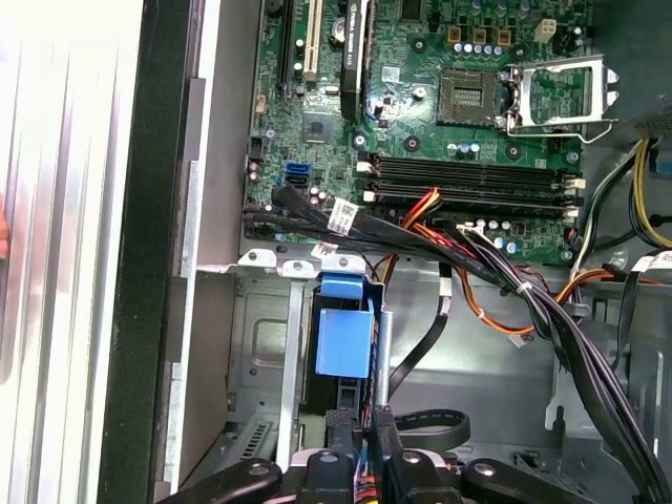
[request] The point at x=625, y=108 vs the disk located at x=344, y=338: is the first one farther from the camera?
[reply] Yes.
